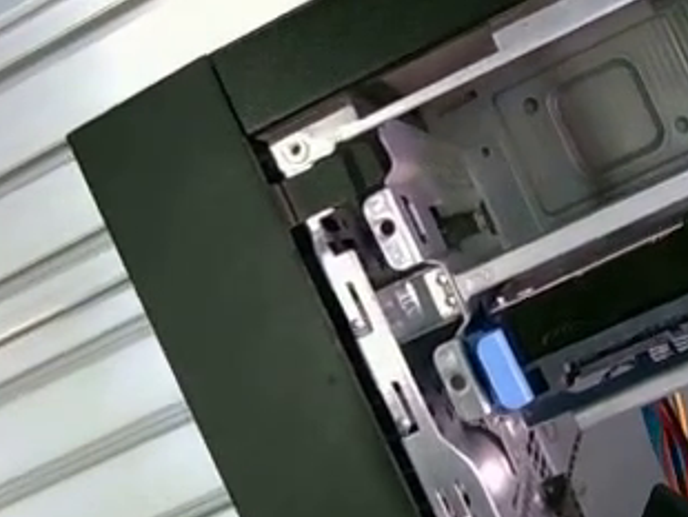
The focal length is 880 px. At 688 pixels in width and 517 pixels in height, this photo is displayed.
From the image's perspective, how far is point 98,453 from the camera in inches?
15.38

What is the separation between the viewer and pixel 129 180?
185 mm

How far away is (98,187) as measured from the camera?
0.613 ft

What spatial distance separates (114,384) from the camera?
1.269 feet

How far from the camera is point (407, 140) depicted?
0.717ft

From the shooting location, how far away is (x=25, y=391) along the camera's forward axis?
398 mm

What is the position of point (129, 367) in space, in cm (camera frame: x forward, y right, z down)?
(38.5, -8.9, 4.6)

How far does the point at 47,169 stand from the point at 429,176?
22.0 cm

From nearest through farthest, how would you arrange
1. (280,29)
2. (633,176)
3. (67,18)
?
(280,29) → (633,176) → (67,18)

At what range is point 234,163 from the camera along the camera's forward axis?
0.588ft

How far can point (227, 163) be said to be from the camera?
0.179m

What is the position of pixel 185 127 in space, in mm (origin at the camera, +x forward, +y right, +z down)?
(181, -31, -26)

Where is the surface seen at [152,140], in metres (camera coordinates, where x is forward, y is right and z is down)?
(0.183, -0.038, -0.024)

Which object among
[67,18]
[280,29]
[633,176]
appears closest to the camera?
[280,29]

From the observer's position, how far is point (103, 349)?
0.387 metres

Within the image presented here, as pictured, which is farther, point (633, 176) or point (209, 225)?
point (633, 176)

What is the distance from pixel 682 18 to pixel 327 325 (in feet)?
0.697

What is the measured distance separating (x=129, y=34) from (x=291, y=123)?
221 millimetres

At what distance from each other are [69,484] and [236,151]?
264mm

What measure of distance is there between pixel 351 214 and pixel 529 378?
52 mm

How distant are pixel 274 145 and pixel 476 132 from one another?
0.544 feet

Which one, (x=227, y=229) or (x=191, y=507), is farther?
(x=191, y=507)
